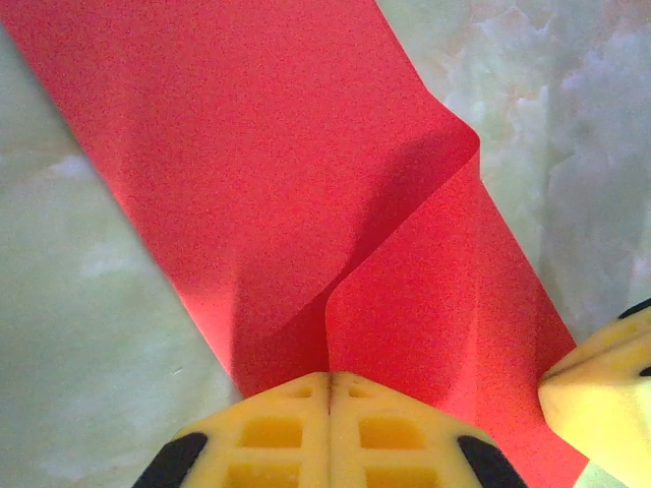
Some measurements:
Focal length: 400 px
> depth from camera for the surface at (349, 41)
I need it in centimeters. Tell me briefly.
Estimated at 12.2 cm.
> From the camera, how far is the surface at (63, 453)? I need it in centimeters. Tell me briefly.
Maybe 7.6 cm.
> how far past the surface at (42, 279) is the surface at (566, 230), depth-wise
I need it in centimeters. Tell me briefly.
Roughly 6.6 cm.
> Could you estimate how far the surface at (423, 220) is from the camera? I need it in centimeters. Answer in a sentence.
It's roughly 11.9 cm from the lens.
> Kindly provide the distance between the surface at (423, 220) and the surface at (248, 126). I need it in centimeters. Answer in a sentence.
I'd say 5.7 cm.
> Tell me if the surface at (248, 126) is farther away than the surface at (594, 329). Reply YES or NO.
NO
